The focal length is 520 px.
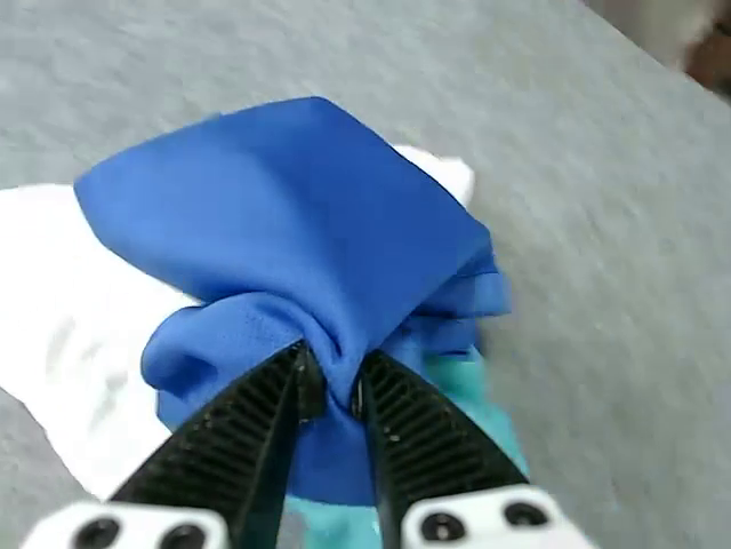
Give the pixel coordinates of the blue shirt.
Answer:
[298, 229]

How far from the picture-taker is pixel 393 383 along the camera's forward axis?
11.4 centimetres

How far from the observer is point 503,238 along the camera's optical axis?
1.013 ft

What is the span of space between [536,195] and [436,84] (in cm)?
9.2

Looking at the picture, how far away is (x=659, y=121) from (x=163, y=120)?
30.5 centimetres

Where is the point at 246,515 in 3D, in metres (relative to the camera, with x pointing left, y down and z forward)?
(0.016, 0.037, 0.078)

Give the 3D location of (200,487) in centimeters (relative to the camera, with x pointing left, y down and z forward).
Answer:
(2.4, 3.5, 8.4)

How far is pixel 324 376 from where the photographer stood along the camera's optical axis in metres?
0.128

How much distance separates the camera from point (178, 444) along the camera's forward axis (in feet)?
0.303

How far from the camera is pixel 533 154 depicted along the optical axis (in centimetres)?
31.7

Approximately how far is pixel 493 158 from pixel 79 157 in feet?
0.826

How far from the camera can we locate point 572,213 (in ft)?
1.020

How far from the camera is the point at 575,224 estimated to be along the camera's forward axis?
12.19 inches

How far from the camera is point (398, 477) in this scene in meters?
0.087

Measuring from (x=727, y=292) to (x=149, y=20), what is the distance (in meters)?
0.389
